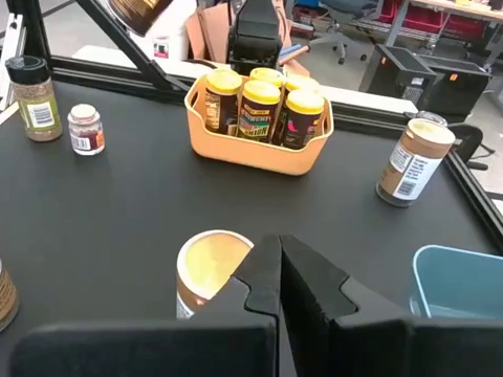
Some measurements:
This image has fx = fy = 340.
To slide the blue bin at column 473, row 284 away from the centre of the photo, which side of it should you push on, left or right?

left

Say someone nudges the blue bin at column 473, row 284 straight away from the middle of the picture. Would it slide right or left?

right

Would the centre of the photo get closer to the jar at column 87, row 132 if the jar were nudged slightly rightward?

yes

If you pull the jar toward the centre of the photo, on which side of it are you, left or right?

right

